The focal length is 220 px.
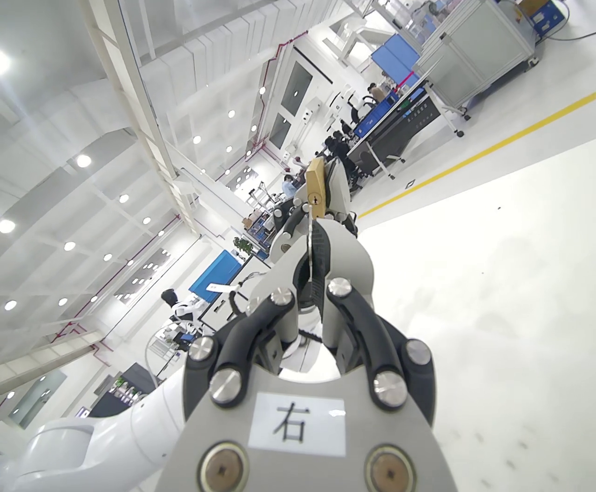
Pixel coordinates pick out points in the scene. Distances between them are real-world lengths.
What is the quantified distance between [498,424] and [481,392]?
3.1 centimetres

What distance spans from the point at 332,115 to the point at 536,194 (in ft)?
12.704

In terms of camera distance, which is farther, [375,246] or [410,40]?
[410,40]

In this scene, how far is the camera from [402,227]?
0.521 metres

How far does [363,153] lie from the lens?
3079 millimetres

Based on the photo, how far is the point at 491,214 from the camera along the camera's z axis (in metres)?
0.321

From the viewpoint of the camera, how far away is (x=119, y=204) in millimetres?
4414

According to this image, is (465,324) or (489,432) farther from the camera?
(465,324)

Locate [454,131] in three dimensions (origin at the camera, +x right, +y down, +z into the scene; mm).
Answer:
(1502, -900, 2007)

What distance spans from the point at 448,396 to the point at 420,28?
3.053 meters

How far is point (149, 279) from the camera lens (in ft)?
19.469

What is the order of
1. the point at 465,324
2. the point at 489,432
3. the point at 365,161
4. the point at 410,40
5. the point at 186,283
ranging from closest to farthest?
the point at 489,432
the point at 465,324
the point at 410,40
the point at 365,161
the point at 186,283

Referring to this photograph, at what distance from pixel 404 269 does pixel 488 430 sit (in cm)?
26.9

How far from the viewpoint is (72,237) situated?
3.809m

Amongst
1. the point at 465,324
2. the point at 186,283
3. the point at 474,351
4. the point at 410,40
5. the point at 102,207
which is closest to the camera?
the point at 474,351

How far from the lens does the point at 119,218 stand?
4.629m

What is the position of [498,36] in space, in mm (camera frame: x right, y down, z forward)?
(1704, -1581, 1643)

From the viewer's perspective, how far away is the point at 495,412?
0.170 metres

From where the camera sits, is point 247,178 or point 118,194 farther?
point 247,178

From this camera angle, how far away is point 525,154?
118.6 centimetres

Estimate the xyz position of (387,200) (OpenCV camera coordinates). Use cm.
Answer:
(106.6, -32.4, 251.8)

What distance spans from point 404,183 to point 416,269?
7.575 ft

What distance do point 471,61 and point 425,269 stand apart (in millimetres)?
2602
